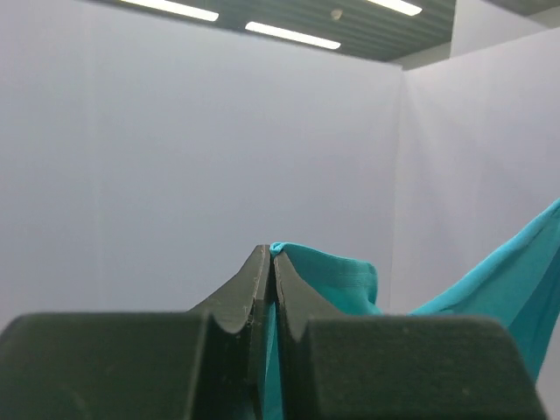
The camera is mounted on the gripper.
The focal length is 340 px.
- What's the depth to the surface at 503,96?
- 30.4 inches
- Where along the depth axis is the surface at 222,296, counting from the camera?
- 3.5 inches
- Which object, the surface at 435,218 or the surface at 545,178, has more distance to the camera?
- the surface at 435,218
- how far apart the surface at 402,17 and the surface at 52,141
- 132.6 inches
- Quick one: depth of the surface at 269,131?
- 32.7 inches
